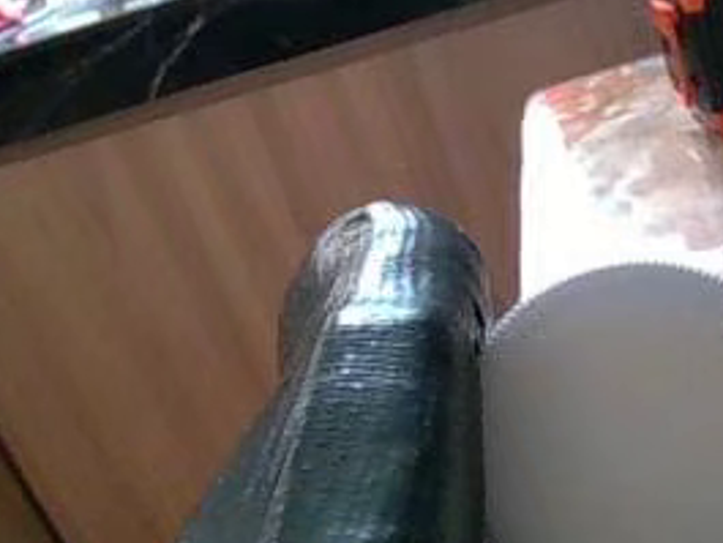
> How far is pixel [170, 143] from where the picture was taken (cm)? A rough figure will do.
120
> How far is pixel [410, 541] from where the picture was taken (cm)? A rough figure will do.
6
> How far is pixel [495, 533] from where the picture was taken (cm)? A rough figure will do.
8
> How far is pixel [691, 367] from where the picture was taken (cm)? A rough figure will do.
8
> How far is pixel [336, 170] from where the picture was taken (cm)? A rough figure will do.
119
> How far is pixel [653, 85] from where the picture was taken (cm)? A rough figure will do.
70
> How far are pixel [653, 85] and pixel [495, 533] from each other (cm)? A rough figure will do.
66
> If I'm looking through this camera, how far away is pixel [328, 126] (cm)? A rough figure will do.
117
